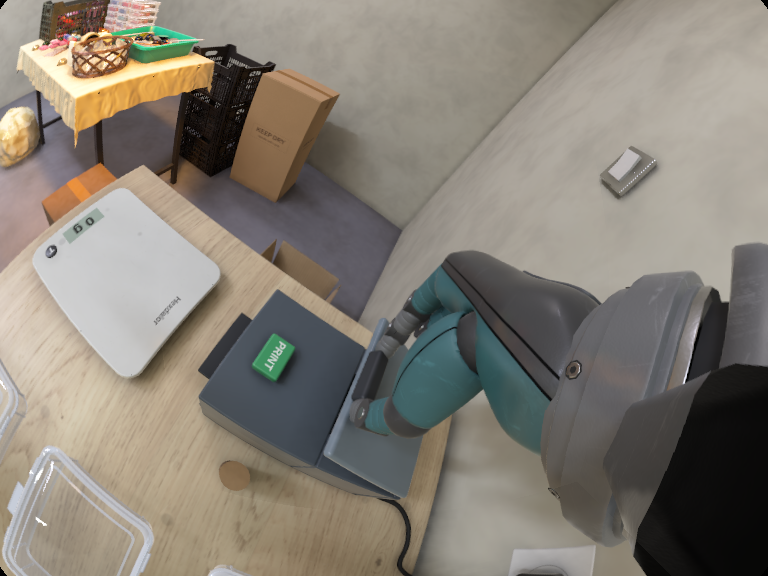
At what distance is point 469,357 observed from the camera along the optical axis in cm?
8.4

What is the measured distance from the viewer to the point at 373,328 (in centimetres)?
111.8

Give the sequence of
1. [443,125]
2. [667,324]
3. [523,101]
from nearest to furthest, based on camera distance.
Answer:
[667,324]
[523,101]
[443,125]

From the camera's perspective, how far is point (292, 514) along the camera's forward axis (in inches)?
8.20

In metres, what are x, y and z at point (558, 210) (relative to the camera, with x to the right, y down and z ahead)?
(0.322, -0.143, 0.448)

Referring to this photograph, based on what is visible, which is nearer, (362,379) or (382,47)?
(362,379)

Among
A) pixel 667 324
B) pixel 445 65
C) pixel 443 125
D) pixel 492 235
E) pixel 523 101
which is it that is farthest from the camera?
pixel 443 125

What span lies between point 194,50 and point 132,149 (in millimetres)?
759

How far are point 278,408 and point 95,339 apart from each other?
0.203m

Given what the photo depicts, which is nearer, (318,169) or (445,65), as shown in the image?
(445,65)

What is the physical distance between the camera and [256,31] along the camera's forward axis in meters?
1.343

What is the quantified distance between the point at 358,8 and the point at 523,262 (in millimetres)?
1869

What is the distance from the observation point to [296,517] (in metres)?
0.208

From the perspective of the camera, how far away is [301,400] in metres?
0.203

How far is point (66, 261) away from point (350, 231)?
1.705 metres

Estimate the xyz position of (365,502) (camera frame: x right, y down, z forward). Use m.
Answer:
(-0.020, 0.235, 0.252)

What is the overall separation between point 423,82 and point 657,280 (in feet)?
6.168

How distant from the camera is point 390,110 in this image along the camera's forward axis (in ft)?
5.257

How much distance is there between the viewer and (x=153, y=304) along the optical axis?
0.227 metres

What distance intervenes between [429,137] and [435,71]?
1.461 ft

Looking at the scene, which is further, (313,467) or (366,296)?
(366,296)

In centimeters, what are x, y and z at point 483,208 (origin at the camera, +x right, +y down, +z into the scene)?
(30.9, -24.7, 83.1)

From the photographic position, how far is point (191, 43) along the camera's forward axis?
68.8cm
